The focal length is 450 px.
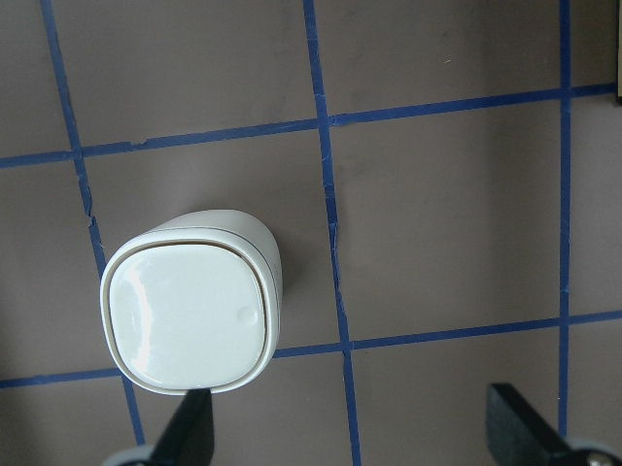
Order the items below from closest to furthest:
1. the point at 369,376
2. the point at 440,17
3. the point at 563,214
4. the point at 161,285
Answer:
the point at 161,285 < the point at 440,17 < the point at 563,214 < the point at 369,376

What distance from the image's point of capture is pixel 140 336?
337mm

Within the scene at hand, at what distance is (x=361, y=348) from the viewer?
49.1 cm

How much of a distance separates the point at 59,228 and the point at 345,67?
0.328 m

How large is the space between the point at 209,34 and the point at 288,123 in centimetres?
10.9

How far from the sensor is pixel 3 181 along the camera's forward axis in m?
0.443

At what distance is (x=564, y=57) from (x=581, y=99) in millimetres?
44

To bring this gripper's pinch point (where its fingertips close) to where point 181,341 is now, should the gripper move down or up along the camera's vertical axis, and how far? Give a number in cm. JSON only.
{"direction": "down", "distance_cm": 2.4}

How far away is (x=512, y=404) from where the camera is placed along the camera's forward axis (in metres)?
0.129

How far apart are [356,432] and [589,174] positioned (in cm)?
37.4

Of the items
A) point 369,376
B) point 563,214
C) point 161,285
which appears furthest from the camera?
point 369,376

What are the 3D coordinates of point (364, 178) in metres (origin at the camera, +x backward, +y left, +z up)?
(-0.451, -0.048, 0.052)

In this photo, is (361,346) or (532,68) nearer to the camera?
(532,68)

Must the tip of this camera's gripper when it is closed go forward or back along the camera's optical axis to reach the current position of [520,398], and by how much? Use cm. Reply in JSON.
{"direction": "back", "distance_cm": 2.6}

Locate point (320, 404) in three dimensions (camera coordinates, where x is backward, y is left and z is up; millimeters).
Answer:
(-505, -4, -196)

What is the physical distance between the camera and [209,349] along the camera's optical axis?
34.1 centimetres

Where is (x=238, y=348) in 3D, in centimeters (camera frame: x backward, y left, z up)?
(-34.2, 6.0, -9.0)

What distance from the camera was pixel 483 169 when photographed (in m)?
0.450

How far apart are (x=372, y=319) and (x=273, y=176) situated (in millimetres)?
186

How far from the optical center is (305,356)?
0.492 metres

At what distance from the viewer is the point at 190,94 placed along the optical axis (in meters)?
0.430

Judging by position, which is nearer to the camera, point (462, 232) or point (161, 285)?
point (161, 285)

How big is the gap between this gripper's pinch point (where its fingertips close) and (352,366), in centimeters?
34.9

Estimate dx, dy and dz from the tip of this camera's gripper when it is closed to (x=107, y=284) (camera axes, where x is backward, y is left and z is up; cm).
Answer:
(-17.0, 16.5, 2.0)

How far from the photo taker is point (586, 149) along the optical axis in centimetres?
44.6

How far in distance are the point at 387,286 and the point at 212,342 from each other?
0.679 ft

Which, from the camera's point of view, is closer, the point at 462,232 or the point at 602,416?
the point at 462,232
